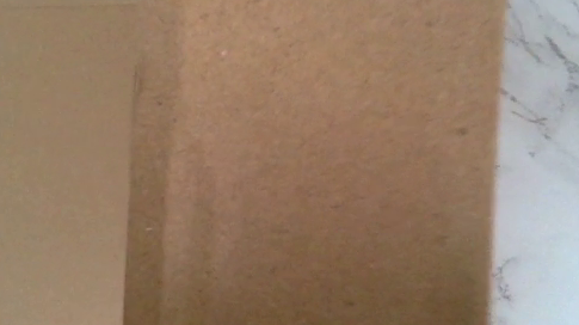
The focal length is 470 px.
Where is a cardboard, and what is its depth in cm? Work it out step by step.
Location: (315, 116)
Endpoints: (131, 186), (490, 202)
Apparent size = √((490 − 131)² + (202 − 186)²) = 359 px
True size ≈ 4.6 cm
Depth = focal length × true size / apparent size = 470 × 4.6 / 359 = 6.0 cm
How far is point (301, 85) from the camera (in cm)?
6.0
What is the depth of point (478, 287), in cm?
5.8
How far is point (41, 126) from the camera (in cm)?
24.6
